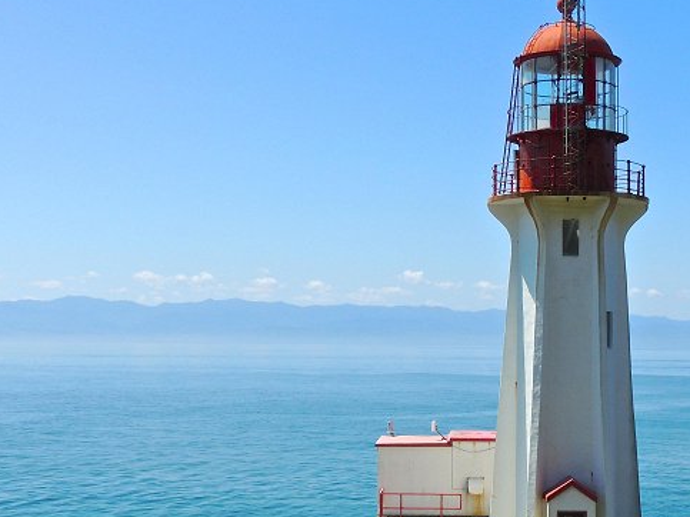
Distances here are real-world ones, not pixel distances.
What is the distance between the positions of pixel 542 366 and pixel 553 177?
14.7ft

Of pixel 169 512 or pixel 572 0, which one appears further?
pixel 169 512

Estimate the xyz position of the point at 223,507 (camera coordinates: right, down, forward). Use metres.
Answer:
(-6.20, 12.74, 52.00)

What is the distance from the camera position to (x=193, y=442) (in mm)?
79862

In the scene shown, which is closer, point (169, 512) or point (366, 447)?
point (169, 512)

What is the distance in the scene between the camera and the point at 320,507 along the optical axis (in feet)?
169

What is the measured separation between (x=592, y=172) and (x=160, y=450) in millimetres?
56304

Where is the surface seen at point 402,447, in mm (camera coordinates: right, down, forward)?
(1716, 5681, 30423)

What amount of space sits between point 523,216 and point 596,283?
2.44m

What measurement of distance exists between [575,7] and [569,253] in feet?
20.0

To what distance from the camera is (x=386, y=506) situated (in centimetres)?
3014

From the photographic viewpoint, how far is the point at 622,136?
24745 mm

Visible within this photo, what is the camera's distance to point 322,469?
210 feet

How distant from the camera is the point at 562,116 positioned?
24.5 metres

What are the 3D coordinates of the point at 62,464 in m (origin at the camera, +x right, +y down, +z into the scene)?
(-18.40, 13.45, 66.73)

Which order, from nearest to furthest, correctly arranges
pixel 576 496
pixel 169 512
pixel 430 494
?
pixel 576 496
pixel 430 494
pixel 169 512

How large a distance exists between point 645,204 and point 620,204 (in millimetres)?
751

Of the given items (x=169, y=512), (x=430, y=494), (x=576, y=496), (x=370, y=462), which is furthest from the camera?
(x=370, y=462)

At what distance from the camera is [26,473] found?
63.1 meters

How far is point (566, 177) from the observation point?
24.1 metres

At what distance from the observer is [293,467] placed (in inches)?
2557

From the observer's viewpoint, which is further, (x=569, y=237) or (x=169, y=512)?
(x=169, y=512)

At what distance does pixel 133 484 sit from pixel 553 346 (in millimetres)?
40332
